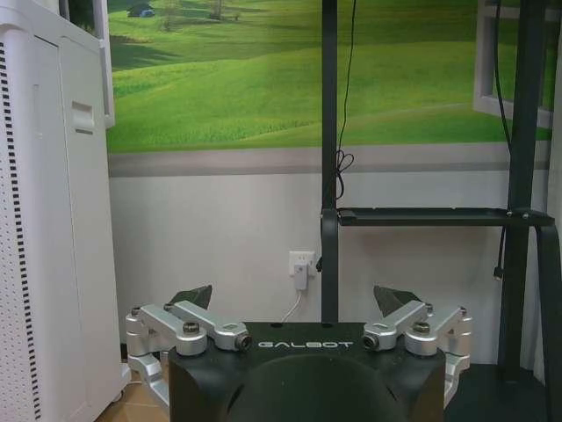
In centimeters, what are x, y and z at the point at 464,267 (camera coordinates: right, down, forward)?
(59.2, 16.9, 107.8)

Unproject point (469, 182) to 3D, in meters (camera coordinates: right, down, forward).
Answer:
(0.591, -0.097, 1.047)

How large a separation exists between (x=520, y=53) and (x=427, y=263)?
63.3 centimetres

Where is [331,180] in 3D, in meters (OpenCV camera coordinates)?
(0.155, -0.093, 0.967)

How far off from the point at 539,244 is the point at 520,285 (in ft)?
0.598

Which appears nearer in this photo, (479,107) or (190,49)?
(479,107)

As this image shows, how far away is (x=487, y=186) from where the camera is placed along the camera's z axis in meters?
1.041

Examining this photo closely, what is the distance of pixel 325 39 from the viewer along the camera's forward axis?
928 mm

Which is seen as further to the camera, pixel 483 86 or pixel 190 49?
pixel 190 49

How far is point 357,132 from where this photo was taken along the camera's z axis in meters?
1.078

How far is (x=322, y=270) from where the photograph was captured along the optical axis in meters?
0.869

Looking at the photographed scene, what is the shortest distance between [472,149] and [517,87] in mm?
197

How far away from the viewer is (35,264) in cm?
71.9

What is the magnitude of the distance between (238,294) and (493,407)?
0.800 m

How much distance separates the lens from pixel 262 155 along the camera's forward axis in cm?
113.3

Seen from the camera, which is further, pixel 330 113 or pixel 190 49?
pixel 190 49

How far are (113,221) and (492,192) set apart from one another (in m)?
1.270

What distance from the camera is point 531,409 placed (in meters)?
0.877

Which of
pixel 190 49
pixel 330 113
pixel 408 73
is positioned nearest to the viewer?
pixel 330 113

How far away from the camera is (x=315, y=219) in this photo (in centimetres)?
112.8

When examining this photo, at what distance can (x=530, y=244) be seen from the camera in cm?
100.6

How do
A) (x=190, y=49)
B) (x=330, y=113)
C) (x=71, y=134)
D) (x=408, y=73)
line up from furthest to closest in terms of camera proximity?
(x=190, y=49), (x=408, y=73), (x=330, y=113), (x=71, y=134)

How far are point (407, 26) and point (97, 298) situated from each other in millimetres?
1173
